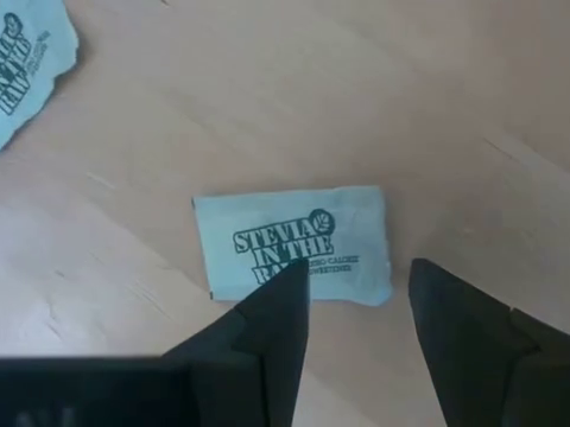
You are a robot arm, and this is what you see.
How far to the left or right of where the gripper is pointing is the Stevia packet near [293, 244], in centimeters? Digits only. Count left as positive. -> 2.2
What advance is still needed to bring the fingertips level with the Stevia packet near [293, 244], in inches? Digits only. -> 0.3
